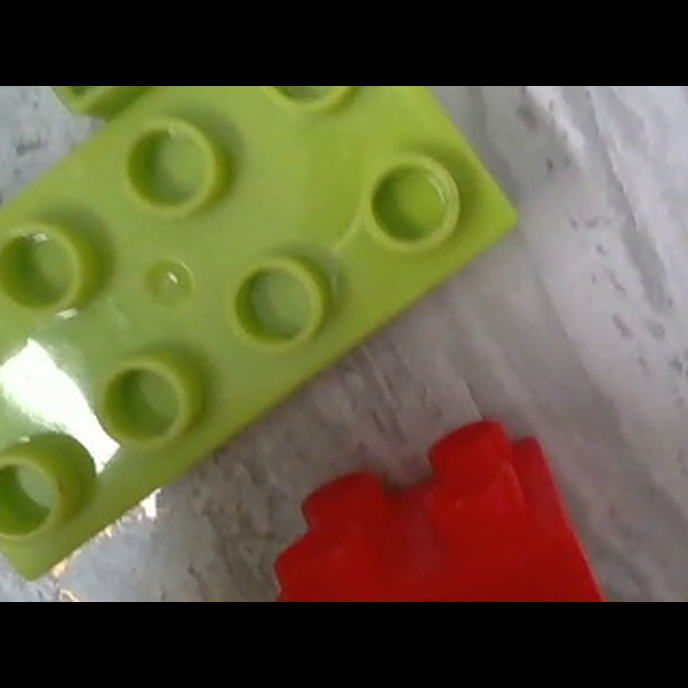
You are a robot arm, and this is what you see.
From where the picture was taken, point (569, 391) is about 4.0 inches away.
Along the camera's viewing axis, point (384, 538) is 3.4 inches out.
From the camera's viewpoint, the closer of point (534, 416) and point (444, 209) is point (444, 209).
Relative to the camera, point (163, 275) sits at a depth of 3.3 inches.
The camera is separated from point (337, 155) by 3.2 inches.
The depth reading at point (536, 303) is 3.9 inches.
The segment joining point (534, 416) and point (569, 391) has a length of 0.2 inches.
